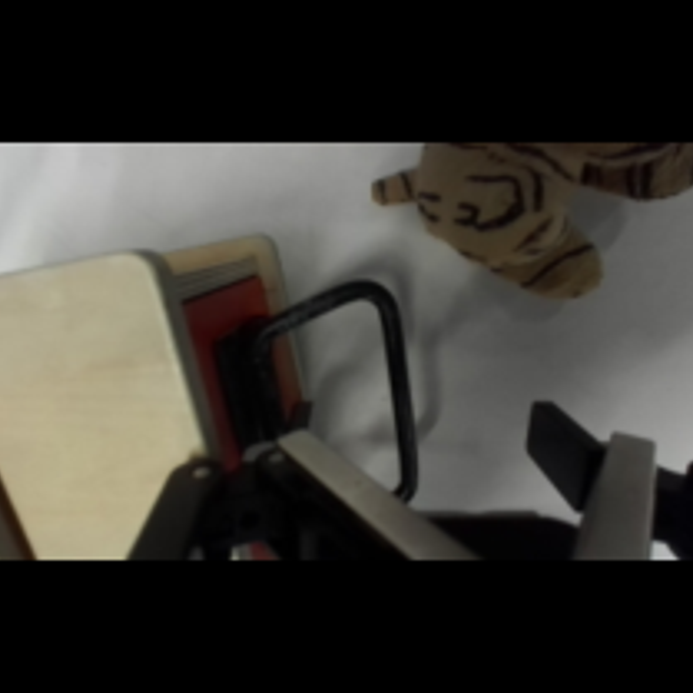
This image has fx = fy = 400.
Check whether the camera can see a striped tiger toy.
Yes
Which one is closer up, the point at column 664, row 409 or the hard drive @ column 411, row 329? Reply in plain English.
This photo doesn't show any hard drive.
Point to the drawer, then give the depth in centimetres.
column 220, row 336, 14.3 centimeters
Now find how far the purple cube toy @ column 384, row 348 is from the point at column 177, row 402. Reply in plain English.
There isn't a purple cube toy in this view.
